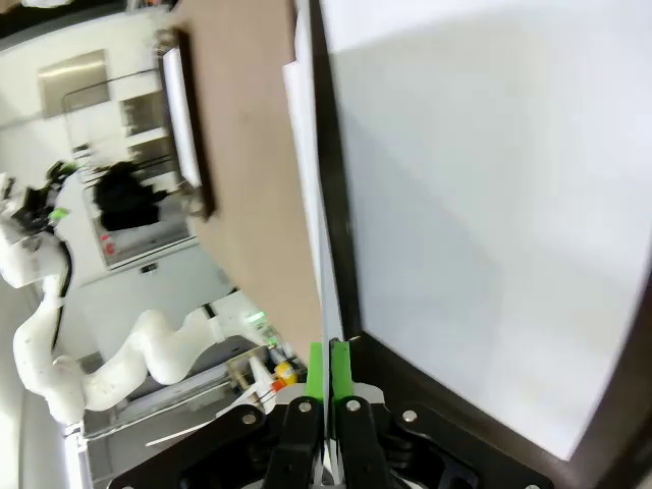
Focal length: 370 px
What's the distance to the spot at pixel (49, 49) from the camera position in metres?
about 2.58 m

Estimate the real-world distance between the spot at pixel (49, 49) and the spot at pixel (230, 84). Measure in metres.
about 3.97 m

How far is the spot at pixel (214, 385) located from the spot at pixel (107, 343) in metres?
about 1.73 m

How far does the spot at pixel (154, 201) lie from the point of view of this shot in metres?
about 3.73 m

